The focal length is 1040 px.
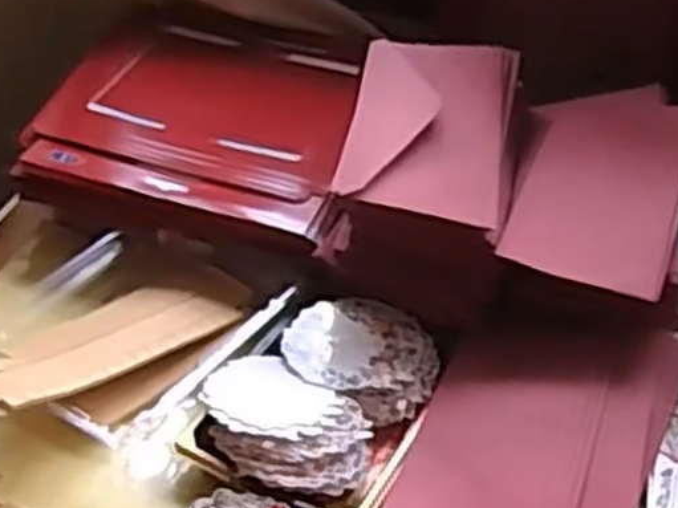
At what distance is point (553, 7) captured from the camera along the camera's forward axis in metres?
0.78

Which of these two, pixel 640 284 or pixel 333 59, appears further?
pixel 333 59

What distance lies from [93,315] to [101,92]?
178 millimetres

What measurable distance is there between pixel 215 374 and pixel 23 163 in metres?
0.21

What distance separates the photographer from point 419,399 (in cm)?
59.2

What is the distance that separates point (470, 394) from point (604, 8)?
0.34 metres

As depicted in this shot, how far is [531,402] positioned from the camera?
57.7 cm

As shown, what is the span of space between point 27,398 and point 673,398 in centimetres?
34.7

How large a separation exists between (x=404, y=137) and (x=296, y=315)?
125 mm

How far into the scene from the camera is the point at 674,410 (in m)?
0.57

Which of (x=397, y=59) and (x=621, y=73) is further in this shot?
(x=621, y=73)

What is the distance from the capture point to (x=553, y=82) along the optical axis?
32.02 inches

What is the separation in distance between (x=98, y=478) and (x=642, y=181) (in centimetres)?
36.2

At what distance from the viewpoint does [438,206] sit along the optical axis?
59.6 cm

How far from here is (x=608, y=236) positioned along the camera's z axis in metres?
0.60

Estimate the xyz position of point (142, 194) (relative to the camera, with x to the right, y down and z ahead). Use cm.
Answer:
(-12.5, -3.8, 66.5)

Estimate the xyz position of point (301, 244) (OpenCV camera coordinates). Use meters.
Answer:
(-0.023, -0.006, 0.649)

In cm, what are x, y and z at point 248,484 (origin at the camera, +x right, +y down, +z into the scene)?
(-4.6, 11.9, 53.6)

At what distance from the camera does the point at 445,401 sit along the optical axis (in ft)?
1.92

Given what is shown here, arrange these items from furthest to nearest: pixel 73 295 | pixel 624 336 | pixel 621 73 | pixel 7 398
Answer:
pixel 621 73 → pixel 73 295 → pixel 624 336 → pixel 7 398

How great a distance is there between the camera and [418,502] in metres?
0.53

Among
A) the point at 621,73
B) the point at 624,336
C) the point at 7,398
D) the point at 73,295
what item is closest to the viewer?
the point at 7,398

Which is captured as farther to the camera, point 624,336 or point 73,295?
point 73,295
